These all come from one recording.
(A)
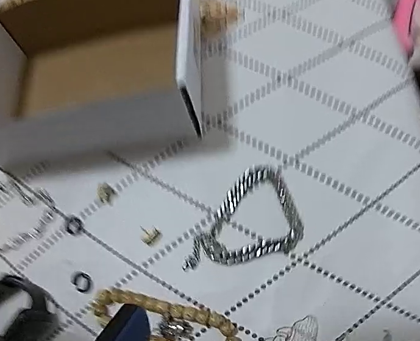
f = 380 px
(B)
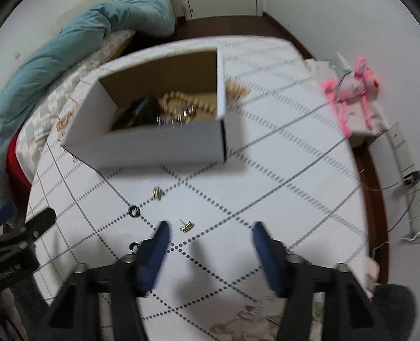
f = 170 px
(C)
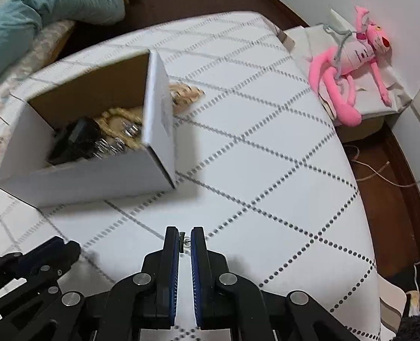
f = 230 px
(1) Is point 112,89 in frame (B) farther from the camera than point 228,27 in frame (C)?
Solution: Nope
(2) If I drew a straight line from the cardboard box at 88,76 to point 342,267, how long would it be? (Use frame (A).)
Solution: 252 mm
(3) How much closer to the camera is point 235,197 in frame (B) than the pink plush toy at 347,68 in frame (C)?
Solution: 401 mm
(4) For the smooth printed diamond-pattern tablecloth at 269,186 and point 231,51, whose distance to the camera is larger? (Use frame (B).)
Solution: Point 231,51
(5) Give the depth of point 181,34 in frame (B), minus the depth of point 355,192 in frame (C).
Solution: 1142 mm
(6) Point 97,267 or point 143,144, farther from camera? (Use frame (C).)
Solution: Point 97,267
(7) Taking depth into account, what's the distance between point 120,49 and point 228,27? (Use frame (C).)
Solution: 190 mm
